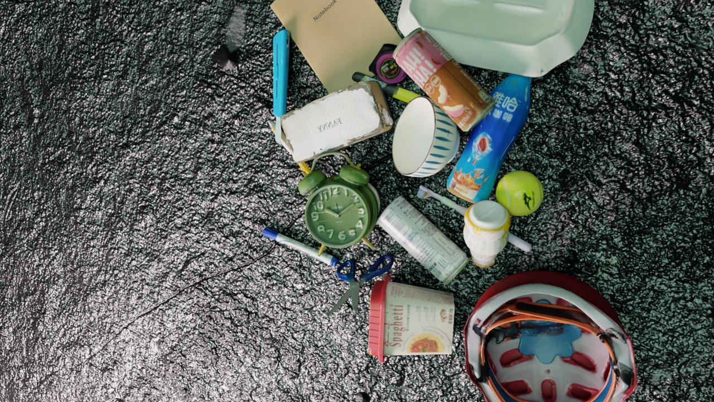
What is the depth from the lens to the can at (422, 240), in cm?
78.9
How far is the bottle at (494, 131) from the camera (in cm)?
73.0
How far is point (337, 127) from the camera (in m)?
0.781
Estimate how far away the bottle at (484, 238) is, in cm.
73.5
